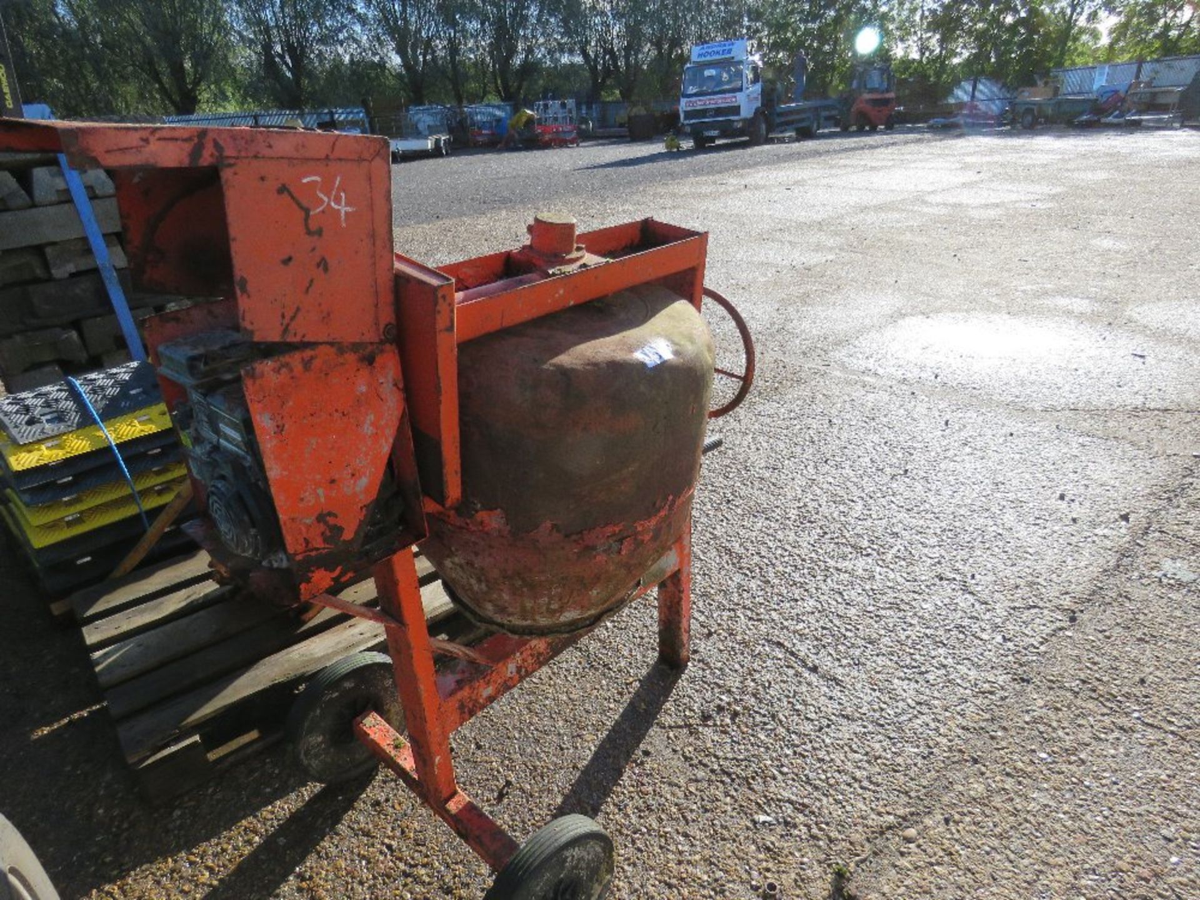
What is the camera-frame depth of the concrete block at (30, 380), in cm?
411.3
